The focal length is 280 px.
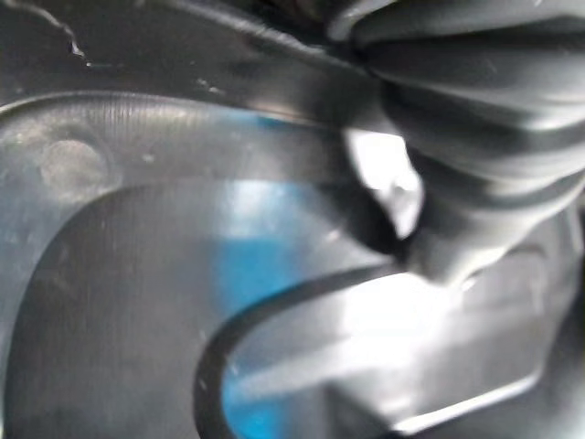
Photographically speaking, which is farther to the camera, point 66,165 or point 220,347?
point 220,347

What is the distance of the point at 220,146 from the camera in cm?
9.9

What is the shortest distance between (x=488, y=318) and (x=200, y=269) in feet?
0.56

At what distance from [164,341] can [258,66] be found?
0.10 meters

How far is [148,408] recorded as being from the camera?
10.2cm

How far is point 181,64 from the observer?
75 millimetres

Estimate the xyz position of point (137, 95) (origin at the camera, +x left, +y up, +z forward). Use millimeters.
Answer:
(51, 41, 86)

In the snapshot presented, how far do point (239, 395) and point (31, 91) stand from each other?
134 millimetres

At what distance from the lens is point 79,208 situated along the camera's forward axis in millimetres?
91

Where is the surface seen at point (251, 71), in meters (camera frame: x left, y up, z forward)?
(0.014, 0.045, 0.079)

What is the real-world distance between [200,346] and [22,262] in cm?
6.5

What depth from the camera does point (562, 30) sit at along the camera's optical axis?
6.1cm

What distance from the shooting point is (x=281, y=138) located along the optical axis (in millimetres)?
104

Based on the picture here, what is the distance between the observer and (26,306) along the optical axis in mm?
87

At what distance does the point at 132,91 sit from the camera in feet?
0.28

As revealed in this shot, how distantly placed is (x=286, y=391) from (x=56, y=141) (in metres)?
0.14

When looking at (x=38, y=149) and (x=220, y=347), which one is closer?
(x=38, y=149)

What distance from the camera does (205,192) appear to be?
103 mm

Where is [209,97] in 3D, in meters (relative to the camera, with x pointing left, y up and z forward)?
(0.030, 0.042, 0.090)

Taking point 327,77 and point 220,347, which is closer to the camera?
point 327,77
